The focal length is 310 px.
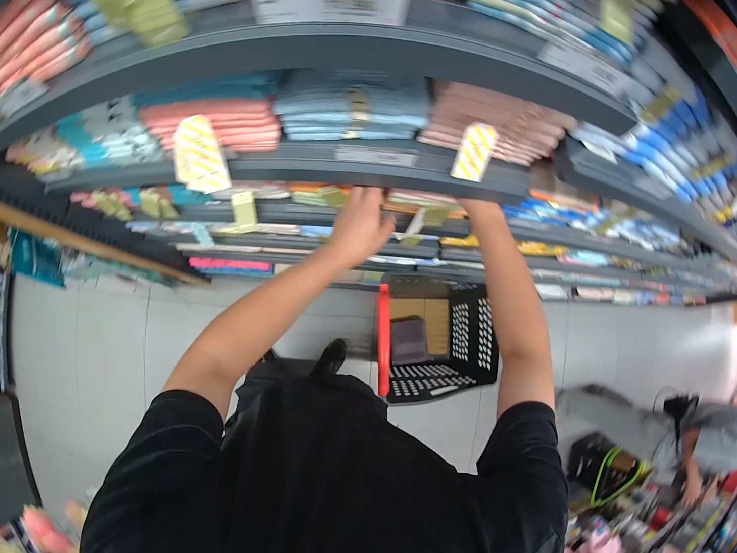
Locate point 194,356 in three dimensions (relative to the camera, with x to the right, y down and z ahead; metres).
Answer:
(-0.186, 0.086, 0.287)

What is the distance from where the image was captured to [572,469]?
5.739ft

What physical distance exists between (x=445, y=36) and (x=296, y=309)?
1.126ft

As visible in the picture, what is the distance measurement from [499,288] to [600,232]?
1.542ft

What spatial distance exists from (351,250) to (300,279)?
80mm

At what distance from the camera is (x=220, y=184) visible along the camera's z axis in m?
0.355

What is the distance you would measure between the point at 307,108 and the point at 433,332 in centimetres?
136.4

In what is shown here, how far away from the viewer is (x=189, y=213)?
1.894ft

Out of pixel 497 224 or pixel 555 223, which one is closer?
pixel 497 224

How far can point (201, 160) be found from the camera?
0.323m

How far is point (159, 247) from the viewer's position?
3.006 feet

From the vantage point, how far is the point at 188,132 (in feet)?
0.960

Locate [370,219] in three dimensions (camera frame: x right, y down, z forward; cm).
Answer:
(0.4, -8.1, 43.6)

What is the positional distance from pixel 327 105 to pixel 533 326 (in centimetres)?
37.1

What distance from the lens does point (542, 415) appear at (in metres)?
0.289

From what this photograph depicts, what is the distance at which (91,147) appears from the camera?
0.984 ft

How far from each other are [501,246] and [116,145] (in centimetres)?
58.0

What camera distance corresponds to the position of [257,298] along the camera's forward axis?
1.198 feet

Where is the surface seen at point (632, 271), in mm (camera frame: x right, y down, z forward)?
(1188, -29, 1011)
